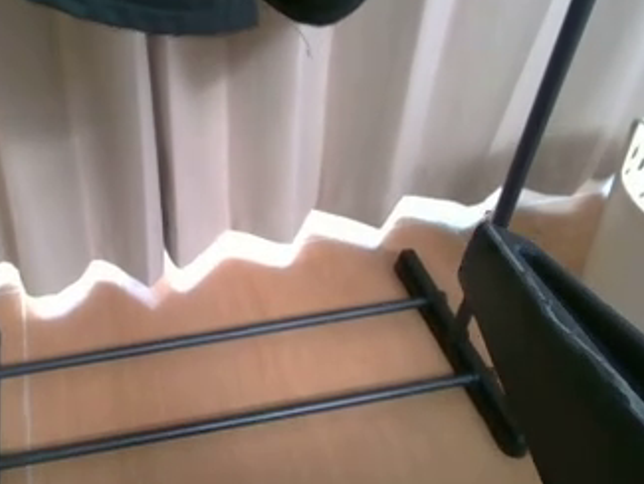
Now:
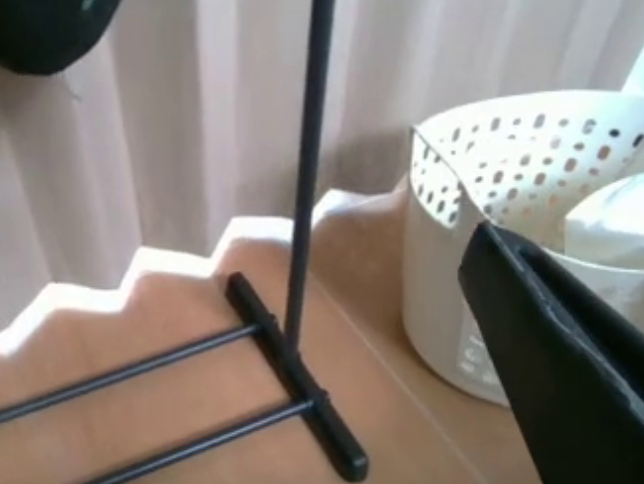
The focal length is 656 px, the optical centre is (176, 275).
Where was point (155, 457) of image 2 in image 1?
[318, 400]
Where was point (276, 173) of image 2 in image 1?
[458, 161]
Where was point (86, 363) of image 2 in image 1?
[256, 309]
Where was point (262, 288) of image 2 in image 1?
[432, 266]
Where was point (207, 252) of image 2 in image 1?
[378, 225]
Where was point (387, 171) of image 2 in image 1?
[572, 172]
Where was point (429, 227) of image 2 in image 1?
[634, 221]
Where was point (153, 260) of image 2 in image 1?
[324, 224]
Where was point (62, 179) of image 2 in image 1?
[269, 133]
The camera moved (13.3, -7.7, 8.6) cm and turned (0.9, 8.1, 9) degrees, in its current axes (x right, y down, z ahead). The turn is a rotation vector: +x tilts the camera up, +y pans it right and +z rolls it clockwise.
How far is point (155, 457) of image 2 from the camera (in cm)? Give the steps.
In image 1: (318, 400)
Lens distortion: small
Without the rotation = (318, 400) rotated by (-0.9, -8.1, -9) degrees = (242, 392)
Disparity in x = 242 - 155 = 87 px
Pixels from centre = 242 - 176 = 66 px
Depth = (focal length × move right - pixels from centre × move ahead) / disparity = (656 × 13.3 - 66 × 8.6) / 87 = (8724.8 - 567.6) / 87 = 8157.2 / 87 = 93.8 cm
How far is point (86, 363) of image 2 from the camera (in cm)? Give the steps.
In image 1: (256, 309)
Lens distortion: small
Without the rotation = (256, 309) rotated by (-0.9, -8.1, -9) degrees = (168, 313)
Disparity in x = 168 - 86 = 82 px
Pixels from centre = 168 - 176 = -8 px
Depth = (focal length × move right - pixels from centre × move ahead) / disparity = (656 × 13.3 - (-8) × 8.6) / 82 = (8724.8 - (-68.8)) / 82 = 8793.6 / 82 = 107.2 cm
